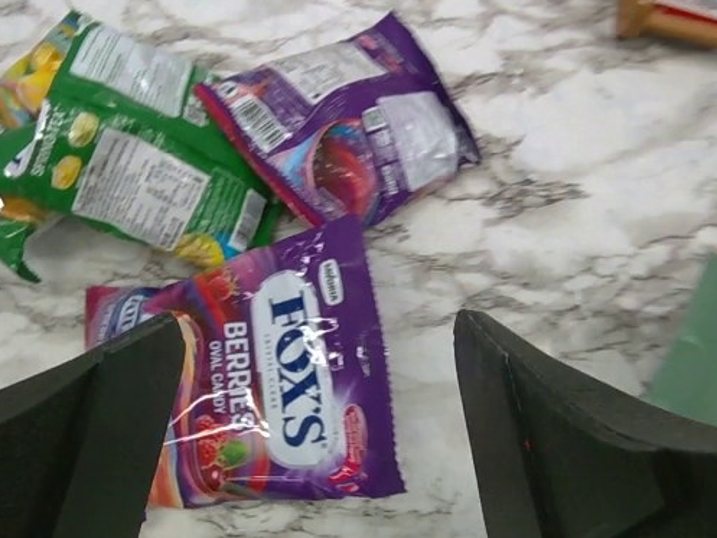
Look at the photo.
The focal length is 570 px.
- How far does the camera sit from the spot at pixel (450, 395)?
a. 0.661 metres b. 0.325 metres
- b. 0.325 metres
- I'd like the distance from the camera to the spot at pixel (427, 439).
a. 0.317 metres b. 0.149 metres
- a. 0.317 metres
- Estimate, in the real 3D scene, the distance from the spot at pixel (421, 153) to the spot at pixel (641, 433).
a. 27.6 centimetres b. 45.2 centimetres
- a. 27.6 centimetres
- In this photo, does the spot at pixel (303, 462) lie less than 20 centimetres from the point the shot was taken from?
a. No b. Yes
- a. No
